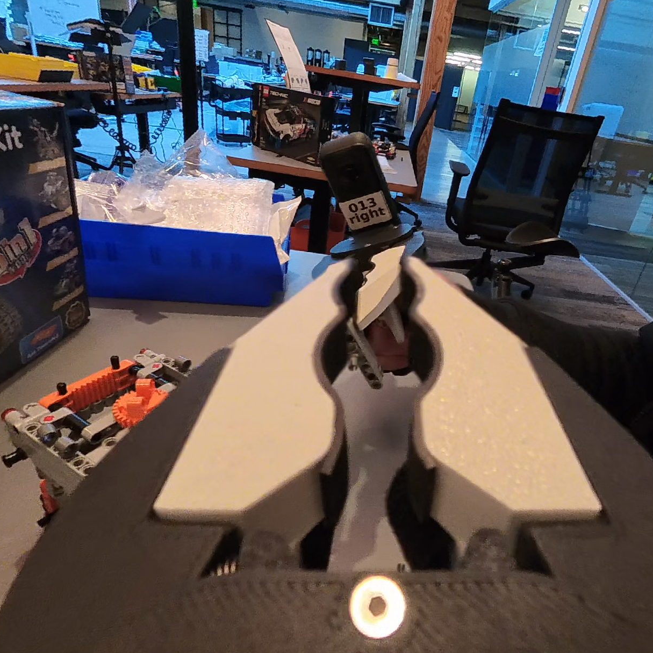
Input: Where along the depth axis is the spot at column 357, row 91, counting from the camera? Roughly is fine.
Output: Approx. 8 feet
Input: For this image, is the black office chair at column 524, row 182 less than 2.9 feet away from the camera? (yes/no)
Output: No
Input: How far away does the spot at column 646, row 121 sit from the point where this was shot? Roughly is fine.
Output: Approx. 9 feet
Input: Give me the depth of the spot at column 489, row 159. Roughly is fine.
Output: Approx. 6 feet
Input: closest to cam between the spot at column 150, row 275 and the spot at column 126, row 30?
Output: The spot at column 150, row 275
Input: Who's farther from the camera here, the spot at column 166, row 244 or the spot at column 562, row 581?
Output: The spot at column 166, row 244
